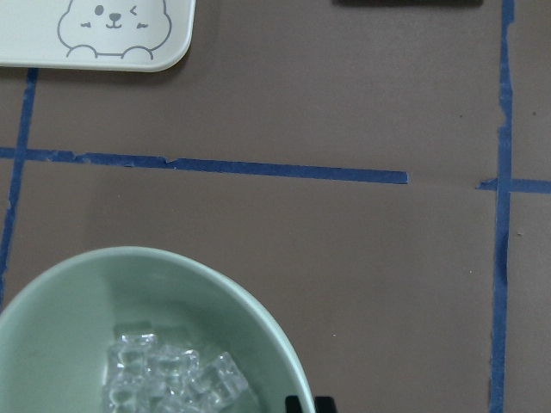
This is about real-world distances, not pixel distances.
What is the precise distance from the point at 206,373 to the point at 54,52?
0.310 meters

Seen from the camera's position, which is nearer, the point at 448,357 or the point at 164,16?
the point at 448,357

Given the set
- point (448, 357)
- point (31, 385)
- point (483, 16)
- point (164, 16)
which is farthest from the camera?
point (164, 16)

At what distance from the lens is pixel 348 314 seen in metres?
0.306

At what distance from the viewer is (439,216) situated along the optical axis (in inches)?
12.11

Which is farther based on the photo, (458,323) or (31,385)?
(458,323)

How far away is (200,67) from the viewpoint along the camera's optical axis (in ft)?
1.112

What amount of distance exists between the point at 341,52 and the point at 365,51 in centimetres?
2.0

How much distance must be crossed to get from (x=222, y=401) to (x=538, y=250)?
0.831 feet

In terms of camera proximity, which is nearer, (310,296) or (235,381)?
(235,381)

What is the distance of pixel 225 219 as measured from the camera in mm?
322

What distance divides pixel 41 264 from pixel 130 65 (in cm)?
18.2

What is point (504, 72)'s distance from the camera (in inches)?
12.42

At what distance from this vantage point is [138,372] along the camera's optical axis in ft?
0.660

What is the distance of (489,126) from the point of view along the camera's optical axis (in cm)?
31.2

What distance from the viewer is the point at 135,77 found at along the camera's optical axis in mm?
343

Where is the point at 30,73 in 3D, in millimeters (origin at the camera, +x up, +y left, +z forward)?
(117, 218, 352)

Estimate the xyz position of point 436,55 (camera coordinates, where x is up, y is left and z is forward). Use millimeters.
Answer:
(121, -130, 322)

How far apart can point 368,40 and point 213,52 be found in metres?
0.130

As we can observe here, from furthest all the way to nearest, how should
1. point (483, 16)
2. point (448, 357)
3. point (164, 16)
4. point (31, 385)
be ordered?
point (164, 16) > point (483, 16) > point (448, 357) > point (31, 385)

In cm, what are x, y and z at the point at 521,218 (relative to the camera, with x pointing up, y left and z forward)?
(-1.0, -18.6, 30.2)

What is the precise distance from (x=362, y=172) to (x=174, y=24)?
206mm

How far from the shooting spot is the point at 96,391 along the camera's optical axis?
19.9 centimetres
